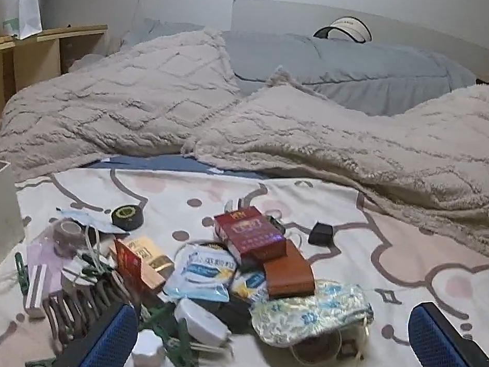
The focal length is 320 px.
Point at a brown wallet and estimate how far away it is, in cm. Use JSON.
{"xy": [287, 273], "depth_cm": 30.9}
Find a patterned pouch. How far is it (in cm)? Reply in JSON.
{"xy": [282, 323], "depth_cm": 25.9}
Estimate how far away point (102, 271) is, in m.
0.314
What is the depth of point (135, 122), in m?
0.648
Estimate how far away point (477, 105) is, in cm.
55.0
